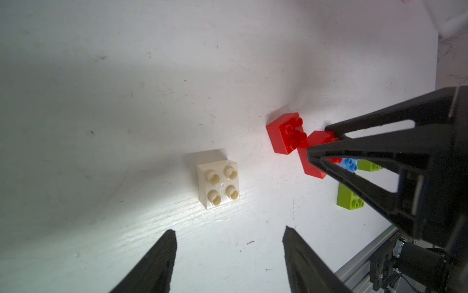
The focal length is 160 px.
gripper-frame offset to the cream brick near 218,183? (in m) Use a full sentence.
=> Along the gripper's own axes, the cream brick near 218,183 is offset from the fingertips by 0.011 metres left, 0.002 metres up and 0.042 metres forward.
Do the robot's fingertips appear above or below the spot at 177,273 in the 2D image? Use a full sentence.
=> In the 2D image, the robot's fingertips are above the spot at 177,273.
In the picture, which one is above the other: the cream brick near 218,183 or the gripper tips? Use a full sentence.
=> In the picture, the cream brick near 218,183 is above the gripper tips.
